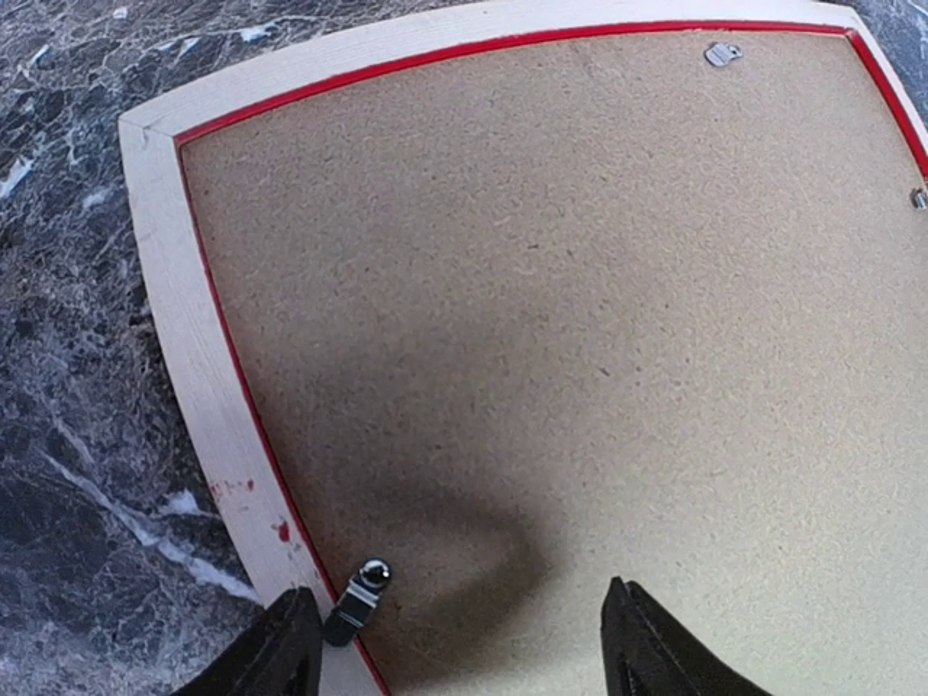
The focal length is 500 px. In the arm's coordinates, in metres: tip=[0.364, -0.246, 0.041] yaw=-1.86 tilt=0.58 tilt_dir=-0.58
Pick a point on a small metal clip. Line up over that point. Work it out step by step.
Small metal clip: at (355, 605)
Spot straight below the gripper: (450, 589)
Offset right in the image ≈ -0.022 m
Offset up in the image ≈ 0.000 m
Image right, in the arm's axes = (cos(yaw), sin(yaw)) = (cos(-1.86), sin(-1.86)) = (-0.285, -0.958)
Image up, in the arm's axes = (-sin(yaw), cos(yaw)) = (0.958, -0.285)
Move = offset right × image right + offset up × image up = -0.022 × (-0.285, -0.958) + 0.000 × (0.958, -0.285) = (0.006, 0.021) m
New position = tip + move = (0.364, -0.246) + (0.006, 0.021) = (0.370, -0.225) m
Distance to move = √(0.006² + 0.021²) = 0.022 m
Lined up to begin with (within 0.02 m)? 0.022 ≥ 0.02, so no
